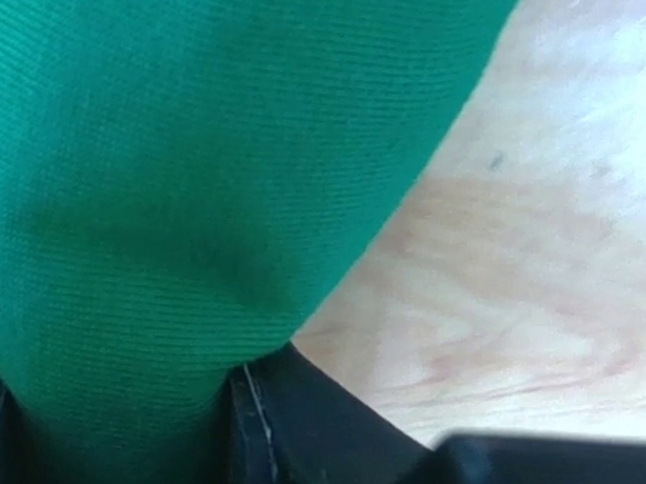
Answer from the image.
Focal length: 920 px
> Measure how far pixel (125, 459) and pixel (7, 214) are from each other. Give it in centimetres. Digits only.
3.1
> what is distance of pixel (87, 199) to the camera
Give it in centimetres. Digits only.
9.6
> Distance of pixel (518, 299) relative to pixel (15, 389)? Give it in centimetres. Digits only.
9.5
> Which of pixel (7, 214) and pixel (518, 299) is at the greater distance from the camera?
pixel (518, 299)
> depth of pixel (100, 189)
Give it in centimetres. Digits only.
9.6
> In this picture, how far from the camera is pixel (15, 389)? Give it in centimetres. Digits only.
9.6
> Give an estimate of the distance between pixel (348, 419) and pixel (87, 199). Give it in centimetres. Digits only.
3.5
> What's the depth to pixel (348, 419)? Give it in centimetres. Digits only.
9.1
